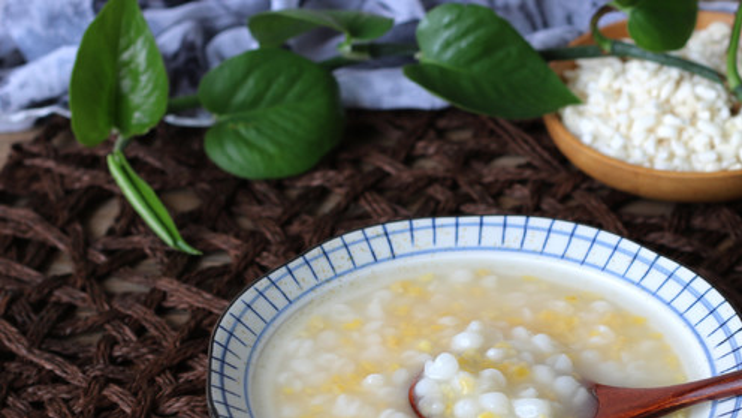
1. Estimate the distance from the camera to the green leaf seen at (271, 114).
[A] 19.4 inches [B] 28.0 inches
B
2. Does the green leaf seen at (271, 114) have a width larger than 1 inch?
[A] Yes [B] No
A
3. I'd like the distance from the camera to the creamy broth.
[A] 11.6 inches [B] 21.8 inches
B
4. How far off is the wooden bowl seen at (699, 180) from the green leaf seen at (271, 114)?
[A] 27.2 inches [B] 11.6 inches [C] 17.7 inches [D] 7.5 inches
D
